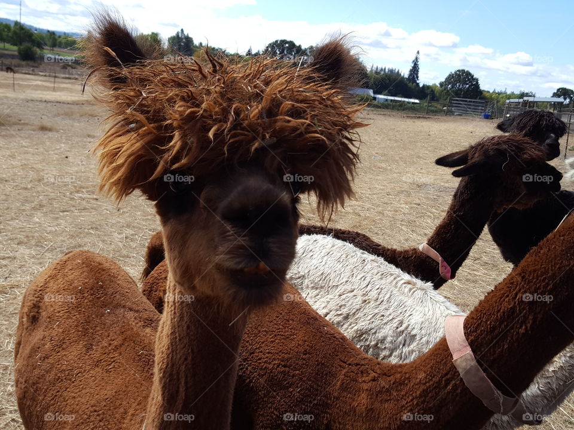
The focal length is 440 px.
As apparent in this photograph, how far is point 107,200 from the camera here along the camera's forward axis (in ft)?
25.6

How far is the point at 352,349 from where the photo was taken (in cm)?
231

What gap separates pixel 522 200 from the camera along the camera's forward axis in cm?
394

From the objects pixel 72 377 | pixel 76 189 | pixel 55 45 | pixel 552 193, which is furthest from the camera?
pixel 55 45

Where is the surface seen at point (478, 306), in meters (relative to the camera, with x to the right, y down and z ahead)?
(0.82, 0.39, 1.87)

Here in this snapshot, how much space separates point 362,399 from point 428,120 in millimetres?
34637

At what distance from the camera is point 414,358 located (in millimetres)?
2826

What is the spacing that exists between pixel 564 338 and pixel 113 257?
17.3 ft

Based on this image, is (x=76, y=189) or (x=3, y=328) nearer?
(x=3, y=328)

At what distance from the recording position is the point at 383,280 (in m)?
3.36

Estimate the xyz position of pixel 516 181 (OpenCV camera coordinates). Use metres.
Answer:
(2.04, -0.30, 3.88)

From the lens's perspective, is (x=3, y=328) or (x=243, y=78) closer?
(x=243, y=78)

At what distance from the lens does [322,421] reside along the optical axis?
2.11 m

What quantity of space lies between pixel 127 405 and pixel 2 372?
2.26 metres

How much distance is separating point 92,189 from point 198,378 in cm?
755

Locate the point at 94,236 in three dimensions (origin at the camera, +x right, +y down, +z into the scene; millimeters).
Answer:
(-2766, 305, 6285)

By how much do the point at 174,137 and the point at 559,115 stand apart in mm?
22074

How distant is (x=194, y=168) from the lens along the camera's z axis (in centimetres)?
152

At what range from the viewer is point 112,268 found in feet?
10.1

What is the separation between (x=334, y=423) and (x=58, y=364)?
1.55 metres

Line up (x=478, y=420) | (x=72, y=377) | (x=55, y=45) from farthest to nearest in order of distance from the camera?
(x=55, y=45) → (x=72, y=377) → (x=478, y=420)

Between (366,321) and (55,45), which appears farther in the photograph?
(55,45)

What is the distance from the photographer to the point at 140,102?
1.68m
